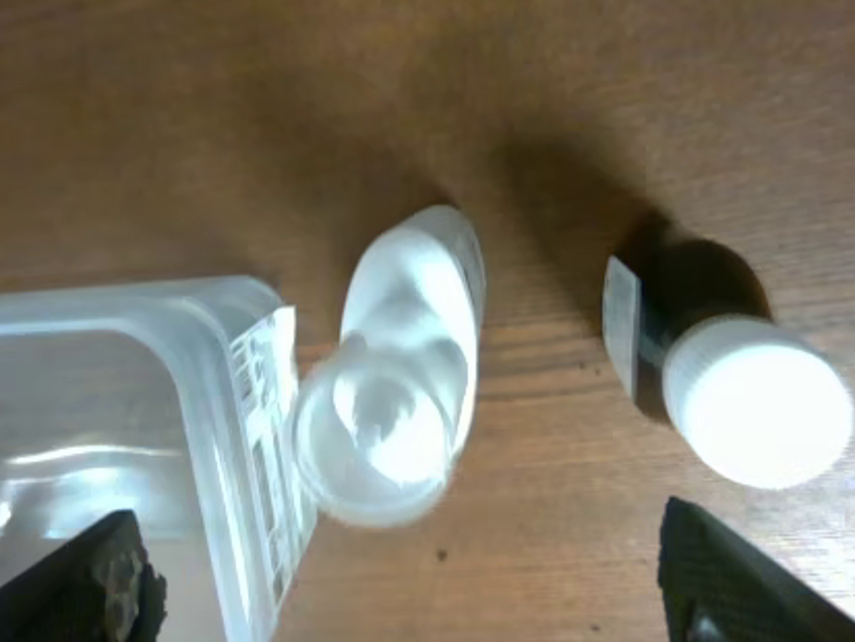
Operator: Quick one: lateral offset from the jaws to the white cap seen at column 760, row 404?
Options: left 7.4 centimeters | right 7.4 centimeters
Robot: right 7.4 centimeters
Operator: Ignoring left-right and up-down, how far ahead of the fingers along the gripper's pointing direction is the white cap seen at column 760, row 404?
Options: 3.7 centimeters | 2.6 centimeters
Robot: 3.7 centimeters
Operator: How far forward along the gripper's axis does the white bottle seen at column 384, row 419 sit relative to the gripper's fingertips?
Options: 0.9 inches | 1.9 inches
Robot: 0.9 inches
